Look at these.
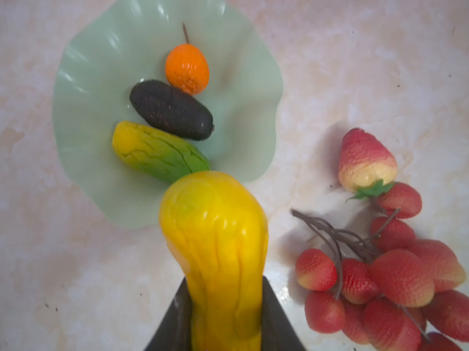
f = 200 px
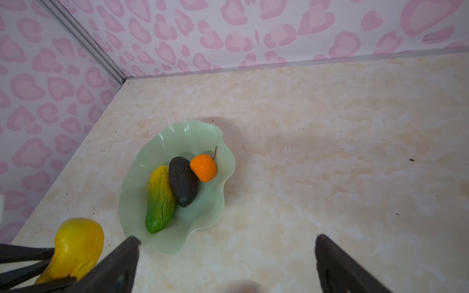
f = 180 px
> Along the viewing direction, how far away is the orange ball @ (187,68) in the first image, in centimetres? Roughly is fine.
21 centimetres
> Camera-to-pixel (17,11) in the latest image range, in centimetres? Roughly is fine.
46 centimetres
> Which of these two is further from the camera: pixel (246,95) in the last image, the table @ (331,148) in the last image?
pixel (246,95) in the last image
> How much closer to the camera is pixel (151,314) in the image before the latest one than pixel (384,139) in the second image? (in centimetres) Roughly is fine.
8 centimetres
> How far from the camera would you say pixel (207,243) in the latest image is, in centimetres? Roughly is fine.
30 centimetres
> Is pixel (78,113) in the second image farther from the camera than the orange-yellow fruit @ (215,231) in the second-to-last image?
yes
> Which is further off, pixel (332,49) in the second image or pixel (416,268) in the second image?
pixel (332,49) in the second image
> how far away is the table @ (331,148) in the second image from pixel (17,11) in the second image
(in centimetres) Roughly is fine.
86 centimetres
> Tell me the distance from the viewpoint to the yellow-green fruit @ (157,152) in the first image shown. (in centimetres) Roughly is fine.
19 centimetres
